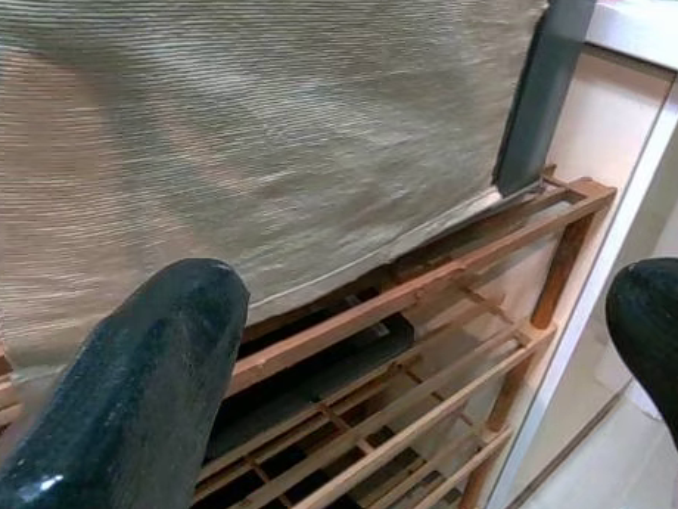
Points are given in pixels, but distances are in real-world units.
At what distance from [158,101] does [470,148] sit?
0.713ft

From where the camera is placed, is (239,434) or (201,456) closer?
(201,456)

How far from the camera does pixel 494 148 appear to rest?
0.40 metres

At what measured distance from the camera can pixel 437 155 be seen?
0.34 m

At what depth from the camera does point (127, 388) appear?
64mm

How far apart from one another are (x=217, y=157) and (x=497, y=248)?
0.899 feet

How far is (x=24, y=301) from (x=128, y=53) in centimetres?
9.6

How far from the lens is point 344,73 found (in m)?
0.26

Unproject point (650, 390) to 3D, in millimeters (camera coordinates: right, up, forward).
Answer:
(49, -21, 90)

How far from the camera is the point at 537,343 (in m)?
0.65

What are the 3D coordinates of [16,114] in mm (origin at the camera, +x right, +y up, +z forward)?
(-101, 44, 192)

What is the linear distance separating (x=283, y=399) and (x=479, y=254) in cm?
20.7

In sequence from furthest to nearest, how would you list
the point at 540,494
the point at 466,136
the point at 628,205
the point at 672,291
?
the point at 540,494 > the point at 628,205 > the point at 466,136 > the point at 672,291

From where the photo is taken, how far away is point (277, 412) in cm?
50.1

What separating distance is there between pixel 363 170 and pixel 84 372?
245mm

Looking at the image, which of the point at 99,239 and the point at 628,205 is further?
the point at 628,205

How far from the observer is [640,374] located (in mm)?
91

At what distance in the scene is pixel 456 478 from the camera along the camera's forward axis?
2.346ft

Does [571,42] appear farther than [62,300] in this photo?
Yes

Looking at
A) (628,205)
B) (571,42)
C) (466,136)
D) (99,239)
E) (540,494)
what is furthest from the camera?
(540,494)

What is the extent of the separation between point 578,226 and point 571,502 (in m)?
0.56

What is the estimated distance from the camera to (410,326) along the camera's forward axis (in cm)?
60.1

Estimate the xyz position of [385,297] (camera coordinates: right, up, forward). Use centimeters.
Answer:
(3.0, -2.7, 37.5)
